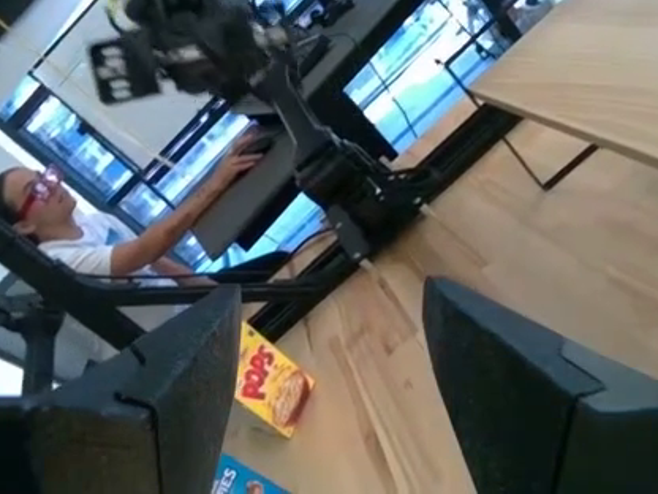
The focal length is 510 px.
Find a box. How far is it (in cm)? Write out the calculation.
Position in the image: (274, 382)
Opposite edges: (244, 408), (286, 356)
Apparent size = √((286 - 244)² + (408 - 356)²) = 67 px
Actual size ≈ 7.4 cm
Depth = focal length × actual size / apparent size = 510 × 7.4 / 67 = 56.3 cm
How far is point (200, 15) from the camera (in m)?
0.472
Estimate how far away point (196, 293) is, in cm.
70.7
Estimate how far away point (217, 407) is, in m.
0.086
